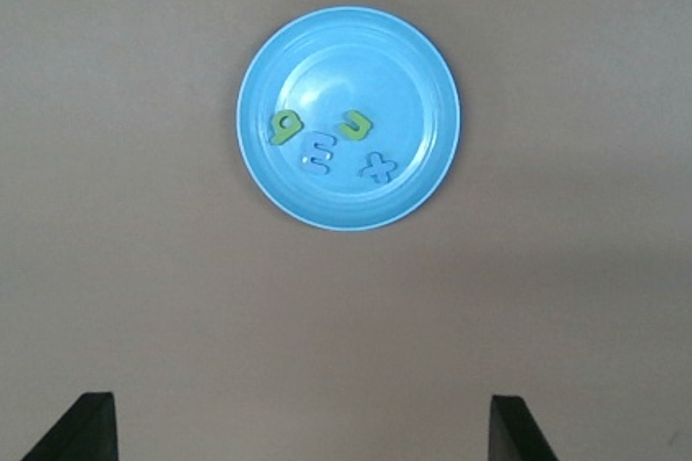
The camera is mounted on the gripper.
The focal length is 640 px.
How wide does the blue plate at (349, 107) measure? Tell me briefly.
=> roughly 19.8cm
